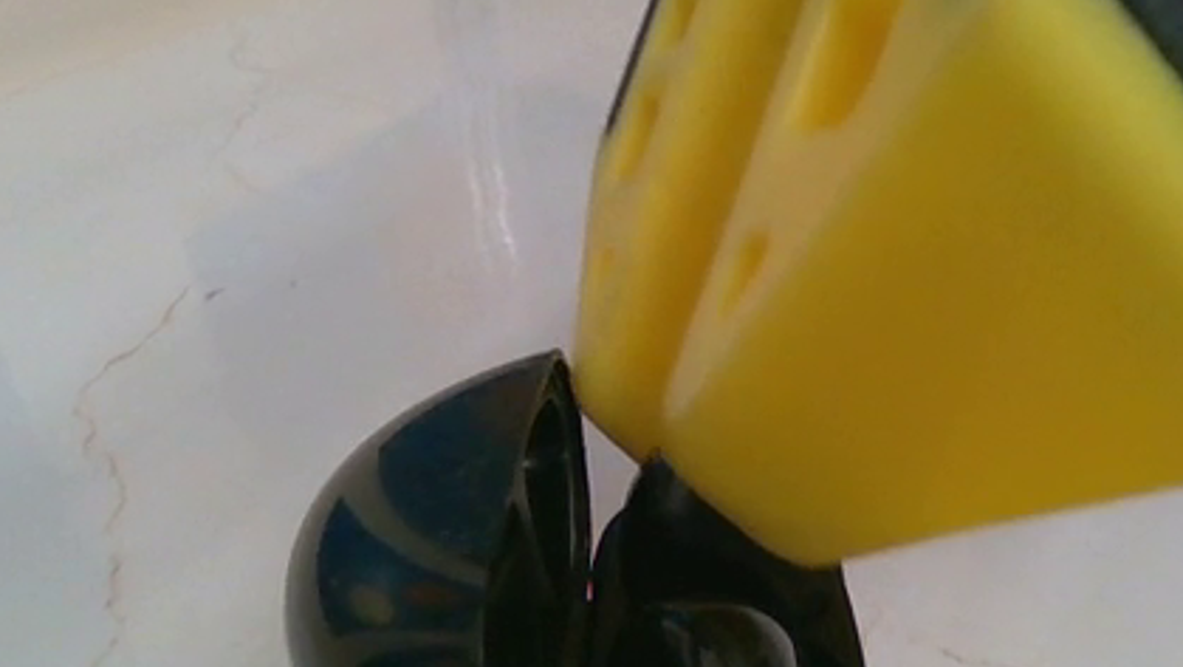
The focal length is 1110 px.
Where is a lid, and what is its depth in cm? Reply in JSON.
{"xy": [444, 549], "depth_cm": 6.6}
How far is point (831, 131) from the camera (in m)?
0.064
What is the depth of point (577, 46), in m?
0.571
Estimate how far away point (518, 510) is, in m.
0.073
